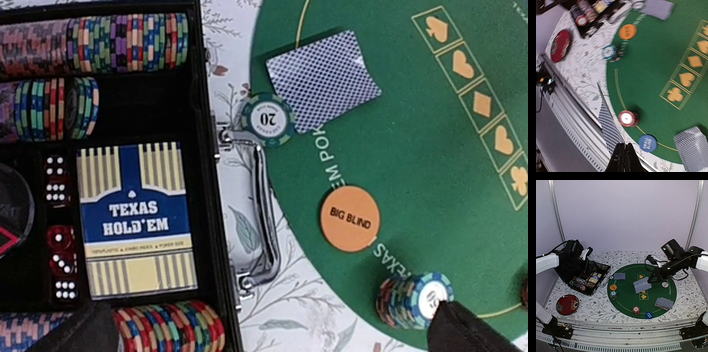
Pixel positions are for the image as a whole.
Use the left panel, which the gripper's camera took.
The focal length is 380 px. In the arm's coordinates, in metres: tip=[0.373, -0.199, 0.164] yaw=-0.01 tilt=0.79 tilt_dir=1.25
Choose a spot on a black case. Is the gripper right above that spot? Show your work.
Black case: at (201, 205)
Where the gripper would land: (210, 283)
Error right in the image ≈ -0.006 m
Error up in the image ≈ 0.047 m
Image right, in the arm's axes = (cos(yaw), sin(yaw)) = (cos(-0.01), sin(-0.01)) = (1.000, -0.010)
Image up, in the arm's axes = (-sin(yaw), cos(yaw)) = (0.010, 1.000)
Move = error right * image right + error up * image up = -0.006 * (1.000, -0.010) + 0.047 * (0.010, 1.000) = (-0.006, 0.047) m
Goal = tip + move = (0.373, -0.199) + (-0.006, 0.047) = (0.367, -0.152) m
Distance to move = sqrt((-0.006)^2 + 0.047^2) = 0.047 m
Lined up (within 0.02 m)? 0.047 >= 0.02, so no
